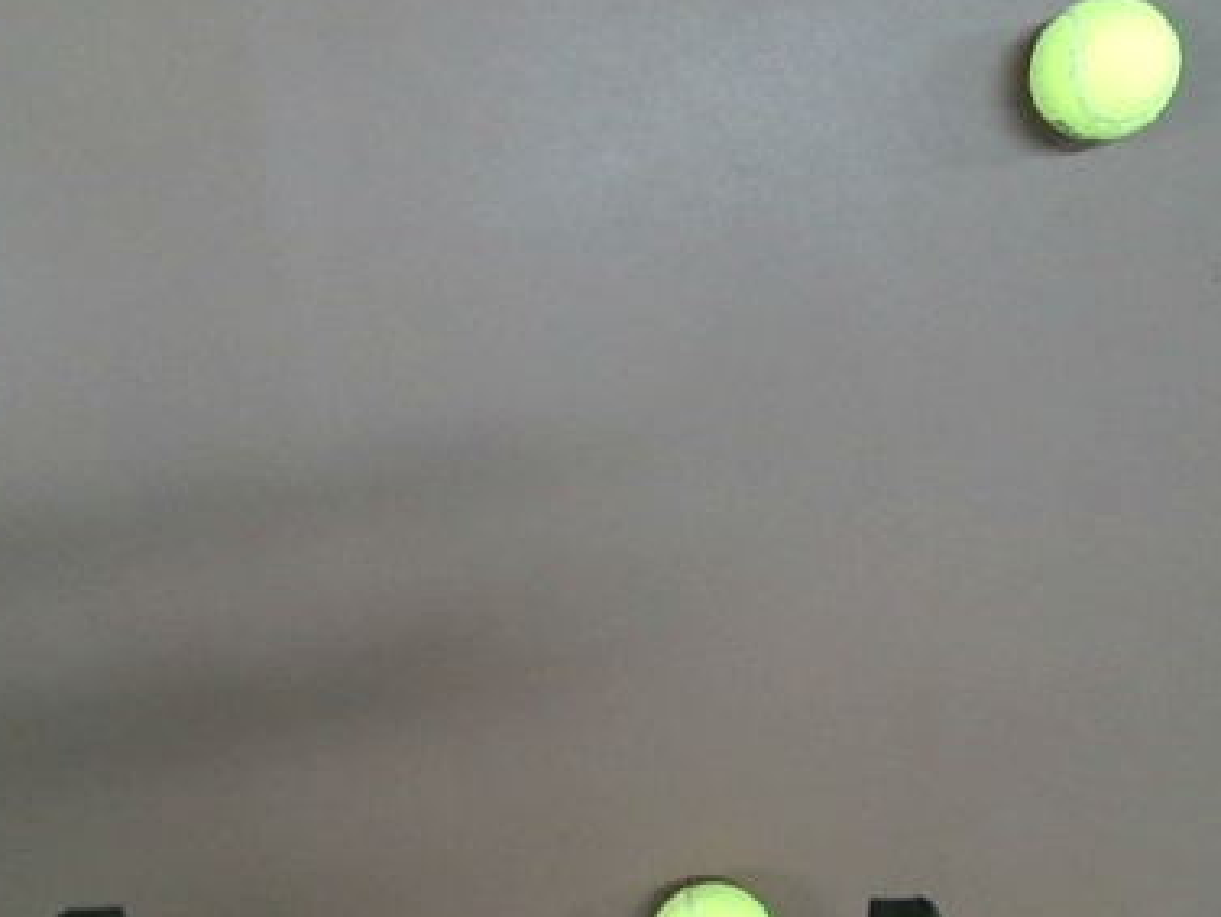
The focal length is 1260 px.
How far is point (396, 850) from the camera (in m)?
0.690
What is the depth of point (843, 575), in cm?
66.6
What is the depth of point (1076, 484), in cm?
65.9
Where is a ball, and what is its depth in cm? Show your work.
Location: (1106, 63)
Endpoints: (1031, 68), (1180, 68)
Apparent size = 1180 - 1031 = 149 px
Actual size ≈ 6.5 cm
Depth = focal length · actual size / apparent size = 1260 · 6.5 / 149 = 55.0 cm
